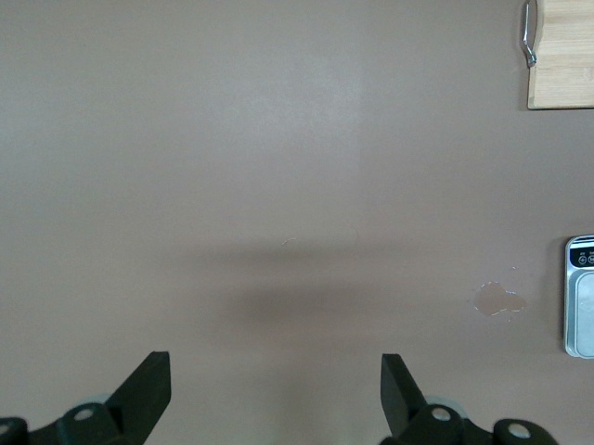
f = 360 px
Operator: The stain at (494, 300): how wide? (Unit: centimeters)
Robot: 4.6 centimeters.
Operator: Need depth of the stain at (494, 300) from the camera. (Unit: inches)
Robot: 23.4 inches.
